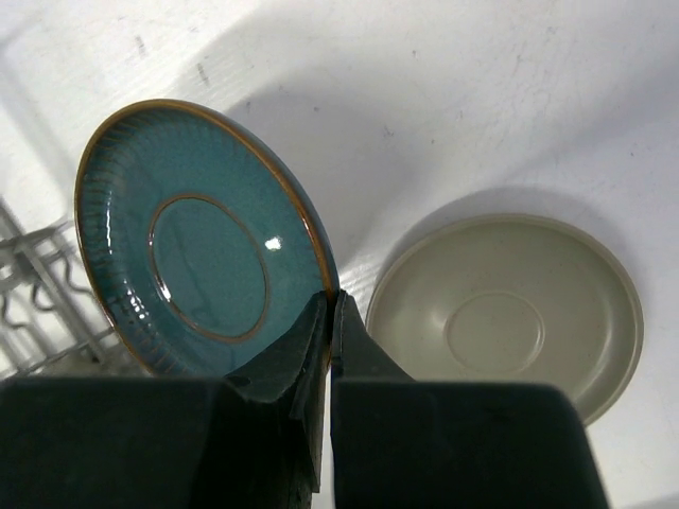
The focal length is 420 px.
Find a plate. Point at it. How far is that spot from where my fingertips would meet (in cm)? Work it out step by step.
Where the fingertips would meet: pixel (333, 304), depth ~ 14.9 cm
Plate: pixel (501, 297), depth ~ 22.9 cm
Forward = object depth - fingertip depth = 22.9 - 14.9 = 8.0 cm
Right of the fingertips ~ 8.9 cm
Down from the fingertips ~ 0.6 cm
Distance = sqrt(forward**2 + right**2 + down**2) = sqrt(8.0**2 + 8.9**2 + 0.6**2) = 12.0 cm
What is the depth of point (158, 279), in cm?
19.9
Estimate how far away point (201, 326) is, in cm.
19.7
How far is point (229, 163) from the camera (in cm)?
15.6
